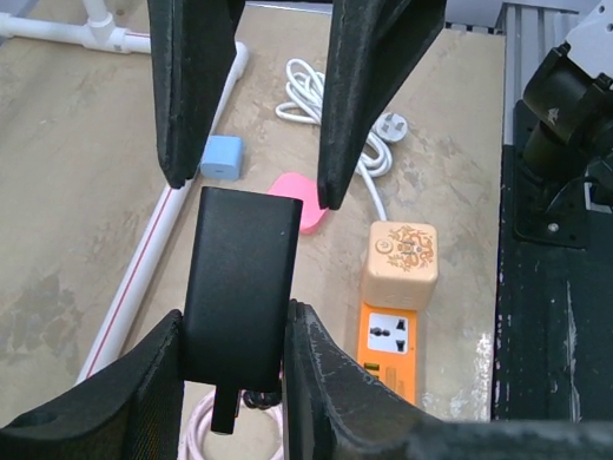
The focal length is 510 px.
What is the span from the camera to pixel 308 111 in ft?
2.034

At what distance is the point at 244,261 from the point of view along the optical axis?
120 mm

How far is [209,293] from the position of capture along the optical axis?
0.120 metres

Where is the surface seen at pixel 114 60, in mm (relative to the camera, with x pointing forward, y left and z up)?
(686, 268, 236)

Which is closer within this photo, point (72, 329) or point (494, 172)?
point (72, 329)

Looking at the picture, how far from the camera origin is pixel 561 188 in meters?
0.533

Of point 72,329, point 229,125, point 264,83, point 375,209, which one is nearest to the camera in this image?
point 72,329

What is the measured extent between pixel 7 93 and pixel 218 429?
691mm

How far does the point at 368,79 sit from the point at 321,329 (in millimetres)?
61

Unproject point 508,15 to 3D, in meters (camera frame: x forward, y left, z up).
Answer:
(0.727, -0.281, 0.300)

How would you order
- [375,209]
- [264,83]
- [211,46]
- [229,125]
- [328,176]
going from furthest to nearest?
[264,83] → [229,125] → [375,209] → [211,46] → [328,176]

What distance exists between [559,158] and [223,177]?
0.344 m

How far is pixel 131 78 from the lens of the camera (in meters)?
0.666

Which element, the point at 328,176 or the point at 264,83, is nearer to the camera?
the point at 328,176

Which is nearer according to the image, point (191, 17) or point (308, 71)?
point (191, 17)

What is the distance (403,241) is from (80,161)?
0.397m

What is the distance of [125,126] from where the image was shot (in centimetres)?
61.9

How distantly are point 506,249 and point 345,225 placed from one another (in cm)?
16.2

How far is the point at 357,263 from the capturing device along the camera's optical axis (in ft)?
1.697

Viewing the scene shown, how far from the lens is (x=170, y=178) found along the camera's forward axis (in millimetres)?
122

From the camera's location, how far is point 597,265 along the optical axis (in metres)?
0.511

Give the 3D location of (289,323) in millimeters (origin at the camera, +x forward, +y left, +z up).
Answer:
(126, 5, -23)
